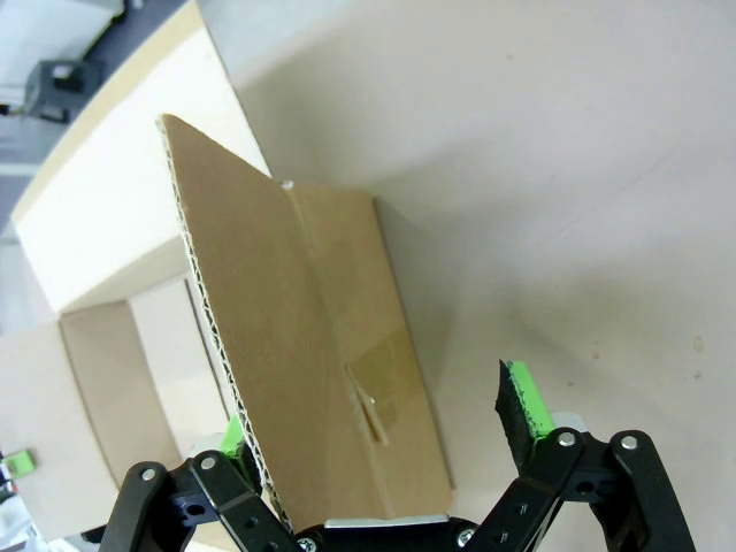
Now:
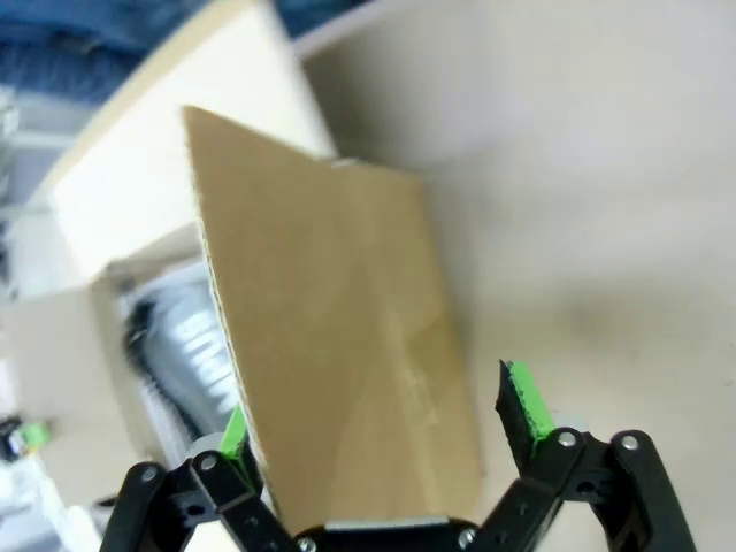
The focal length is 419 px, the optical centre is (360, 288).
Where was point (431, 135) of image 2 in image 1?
[377, 148]
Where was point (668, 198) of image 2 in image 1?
[622, 195]
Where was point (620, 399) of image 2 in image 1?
[585, 402]
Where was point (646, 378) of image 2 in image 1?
[611, 380]
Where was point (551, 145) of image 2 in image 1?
[497, 150]
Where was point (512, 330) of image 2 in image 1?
[469, 340]
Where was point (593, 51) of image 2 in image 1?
[537, 50]
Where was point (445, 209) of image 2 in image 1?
[395, 223]
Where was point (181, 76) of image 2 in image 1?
[125, 106]
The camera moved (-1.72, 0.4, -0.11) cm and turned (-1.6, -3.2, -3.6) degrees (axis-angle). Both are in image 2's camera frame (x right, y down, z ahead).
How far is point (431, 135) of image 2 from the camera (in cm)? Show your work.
Match in image 1: (377, 148)
Lens distortion: too large to triangulate
Depth ≈ 30.4 cm
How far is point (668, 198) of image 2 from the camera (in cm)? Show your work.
Match in image 1: (622, 195)
Lens distortion: too large to triangulate
Depth ≈ 21.0 cm
